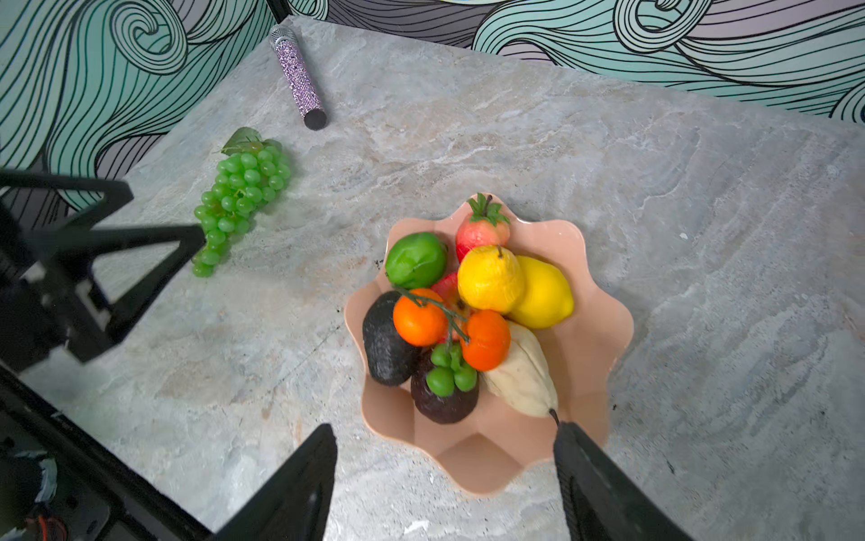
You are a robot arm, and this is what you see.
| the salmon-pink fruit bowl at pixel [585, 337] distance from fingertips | 9.3 in |
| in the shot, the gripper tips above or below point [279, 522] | above |
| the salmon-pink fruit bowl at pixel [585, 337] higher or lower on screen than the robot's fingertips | higher |
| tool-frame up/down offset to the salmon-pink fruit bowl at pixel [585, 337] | down 3.9 in |
